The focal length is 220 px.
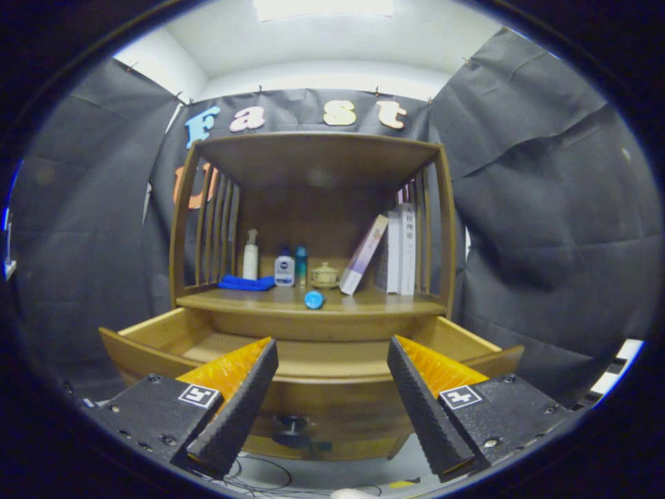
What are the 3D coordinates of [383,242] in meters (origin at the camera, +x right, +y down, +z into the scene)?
(0.141, -0.021, 0.611)

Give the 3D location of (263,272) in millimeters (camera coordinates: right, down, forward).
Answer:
(-227, 87, 708)

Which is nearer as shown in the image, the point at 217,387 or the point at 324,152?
the point at 217,387

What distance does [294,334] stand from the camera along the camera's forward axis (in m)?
0.441

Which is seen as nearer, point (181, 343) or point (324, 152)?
point (181, 343)

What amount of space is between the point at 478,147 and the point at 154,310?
1990 mm

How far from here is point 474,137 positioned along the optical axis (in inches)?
30.99

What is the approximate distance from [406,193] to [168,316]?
2.244 ft

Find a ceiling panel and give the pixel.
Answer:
(323,7)

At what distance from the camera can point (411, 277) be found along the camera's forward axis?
0.534 meters

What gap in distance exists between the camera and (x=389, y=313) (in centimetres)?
36.5

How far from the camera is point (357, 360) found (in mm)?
365

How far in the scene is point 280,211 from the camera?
0.721 metres

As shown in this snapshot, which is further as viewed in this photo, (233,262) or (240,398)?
(233,262)

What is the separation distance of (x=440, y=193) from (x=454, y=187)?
2.492 ft

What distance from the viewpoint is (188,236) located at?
983mm

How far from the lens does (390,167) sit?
1.718 feet

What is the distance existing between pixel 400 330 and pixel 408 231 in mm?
279
